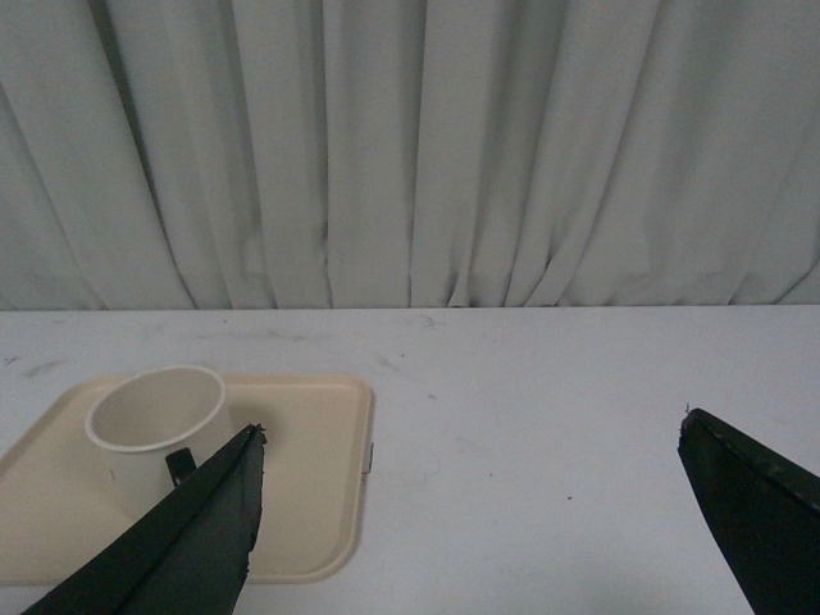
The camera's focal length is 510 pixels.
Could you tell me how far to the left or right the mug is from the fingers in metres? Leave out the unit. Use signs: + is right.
-0.224
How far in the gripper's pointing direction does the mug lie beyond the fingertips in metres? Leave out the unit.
0.249
